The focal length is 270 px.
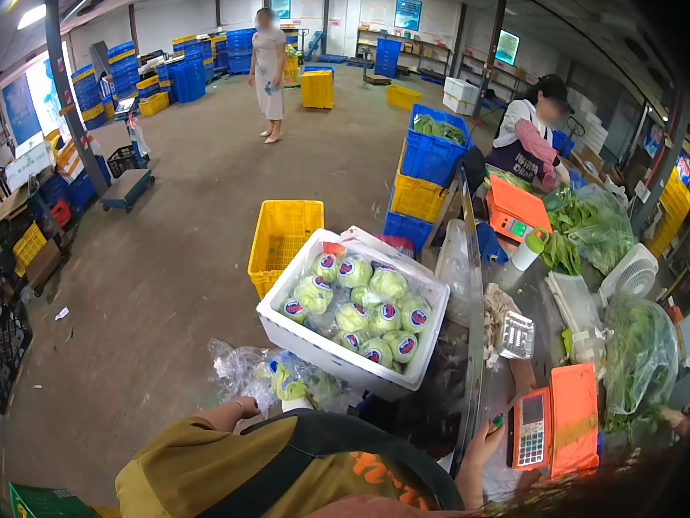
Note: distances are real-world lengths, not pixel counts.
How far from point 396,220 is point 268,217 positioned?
84.6 cm

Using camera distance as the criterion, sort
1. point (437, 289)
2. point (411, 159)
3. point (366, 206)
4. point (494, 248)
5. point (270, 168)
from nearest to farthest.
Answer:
1. point (494, 248)
2. point (437, 289)
3. point (411, 159)
4. point (366, 206)
5. point (270, 168)

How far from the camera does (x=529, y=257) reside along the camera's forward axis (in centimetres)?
79.1

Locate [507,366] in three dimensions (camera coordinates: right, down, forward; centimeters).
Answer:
(47.4, 30.0, 60.7)

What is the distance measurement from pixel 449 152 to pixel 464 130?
417mm

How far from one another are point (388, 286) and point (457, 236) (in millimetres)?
765

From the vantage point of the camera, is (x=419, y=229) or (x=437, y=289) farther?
(x=419, y=229)

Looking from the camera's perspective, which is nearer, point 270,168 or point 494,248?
point 494,248

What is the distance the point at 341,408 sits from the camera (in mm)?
978

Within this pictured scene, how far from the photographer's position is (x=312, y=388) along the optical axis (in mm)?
1015

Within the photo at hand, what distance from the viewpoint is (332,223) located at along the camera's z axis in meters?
1.936

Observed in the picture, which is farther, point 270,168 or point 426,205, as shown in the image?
point 270,168

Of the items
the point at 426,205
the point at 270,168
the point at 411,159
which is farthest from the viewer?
the point at 270,168

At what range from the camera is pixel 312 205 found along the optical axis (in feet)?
5.472

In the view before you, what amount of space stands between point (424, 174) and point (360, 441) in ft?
4.695

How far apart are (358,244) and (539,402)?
852 millimetres

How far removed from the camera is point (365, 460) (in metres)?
0.244

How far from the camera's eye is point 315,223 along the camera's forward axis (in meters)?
1.710

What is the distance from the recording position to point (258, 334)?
138.9 centimetres

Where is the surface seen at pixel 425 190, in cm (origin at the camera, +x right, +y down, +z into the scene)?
(48.9, -40.5, 149.5)

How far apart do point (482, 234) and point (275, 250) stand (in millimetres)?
1314

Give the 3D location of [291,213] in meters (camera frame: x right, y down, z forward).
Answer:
(-0.352, -0.298, 1.697)

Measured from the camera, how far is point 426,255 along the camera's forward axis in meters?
1.742
